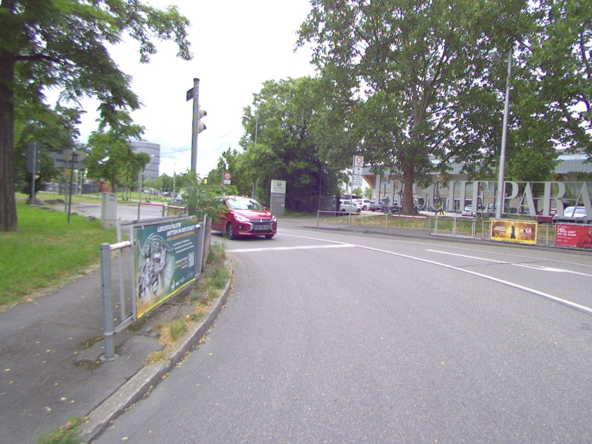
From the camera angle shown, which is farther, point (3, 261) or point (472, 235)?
point (472, 235)

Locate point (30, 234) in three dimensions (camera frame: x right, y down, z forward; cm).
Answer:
(-623, 27, 979)

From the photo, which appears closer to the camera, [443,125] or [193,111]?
[193,111]

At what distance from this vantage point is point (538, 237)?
52.8ft

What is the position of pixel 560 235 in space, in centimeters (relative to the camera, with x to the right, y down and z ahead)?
(1046, 52, 1555)

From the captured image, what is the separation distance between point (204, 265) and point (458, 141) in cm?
2416

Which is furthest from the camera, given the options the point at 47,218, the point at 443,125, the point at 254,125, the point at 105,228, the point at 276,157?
the point at 254,125

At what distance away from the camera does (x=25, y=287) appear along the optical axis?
5.40 metres

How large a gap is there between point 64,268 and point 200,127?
346 centimetres

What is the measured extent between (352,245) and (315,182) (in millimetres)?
27864

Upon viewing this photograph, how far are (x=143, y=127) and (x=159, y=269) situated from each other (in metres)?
61.4

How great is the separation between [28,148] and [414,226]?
73.9ft

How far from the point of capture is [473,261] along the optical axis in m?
9.56

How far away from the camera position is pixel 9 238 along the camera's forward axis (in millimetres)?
8628

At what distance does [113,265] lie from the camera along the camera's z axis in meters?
3.59

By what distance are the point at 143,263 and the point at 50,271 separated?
2887mm

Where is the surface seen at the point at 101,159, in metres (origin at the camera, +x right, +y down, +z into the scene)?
(-26.84, -8.33, 56.68)

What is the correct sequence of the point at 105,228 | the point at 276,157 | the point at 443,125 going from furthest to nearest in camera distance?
the point at 276,157
the point at 443,125
the point at 105,228

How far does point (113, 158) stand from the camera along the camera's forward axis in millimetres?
57485

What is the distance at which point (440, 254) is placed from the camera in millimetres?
10632

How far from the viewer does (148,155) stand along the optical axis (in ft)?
200

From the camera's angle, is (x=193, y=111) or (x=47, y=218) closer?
(x=193, y=111)

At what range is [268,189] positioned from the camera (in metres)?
39.6
